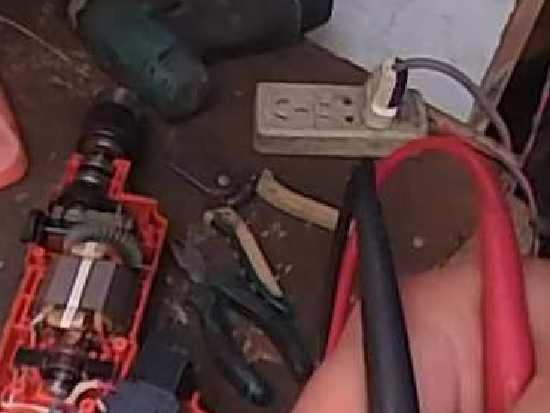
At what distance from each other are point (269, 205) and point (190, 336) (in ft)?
0.415

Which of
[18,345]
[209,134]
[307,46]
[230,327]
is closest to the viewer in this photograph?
[18,345]

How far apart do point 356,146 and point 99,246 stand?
0.231 m

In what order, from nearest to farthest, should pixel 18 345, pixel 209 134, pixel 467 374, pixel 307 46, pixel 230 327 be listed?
pixel 467 374 → pixel 18 345 → pixel 230 327 → pixel 209 134 → pixel 307 46

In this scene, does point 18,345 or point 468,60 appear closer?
point 18,345

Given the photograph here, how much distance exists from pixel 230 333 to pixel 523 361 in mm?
431

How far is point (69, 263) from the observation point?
1.840ft

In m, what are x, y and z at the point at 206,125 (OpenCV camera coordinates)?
(-0.054, -0.064, 0.725)

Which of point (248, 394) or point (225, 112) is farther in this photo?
point (225, 112)

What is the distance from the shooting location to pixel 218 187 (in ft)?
2.229

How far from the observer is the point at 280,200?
26.73 inches

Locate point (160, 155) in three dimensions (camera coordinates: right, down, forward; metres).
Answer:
(-0.087, -0.038, 0.692)

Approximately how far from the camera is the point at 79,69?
754 millimetres

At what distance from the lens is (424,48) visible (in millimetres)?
834

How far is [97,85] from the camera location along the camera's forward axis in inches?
29.10

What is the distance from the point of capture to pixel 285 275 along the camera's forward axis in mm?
644

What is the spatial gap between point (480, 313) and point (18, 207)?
51.3 centimetres

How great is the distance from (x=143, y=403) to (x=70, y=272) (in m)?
0.098

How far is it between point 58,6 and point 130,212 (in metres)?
0.266

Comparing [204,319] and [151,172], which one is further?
[151,172]

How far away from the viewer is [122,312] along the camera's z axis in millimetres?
558

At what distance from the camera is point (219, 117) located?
2.408 feet

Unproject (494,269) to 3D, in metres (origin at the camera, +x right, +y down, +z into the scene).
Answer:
(0.046, 0.013, 0.197)
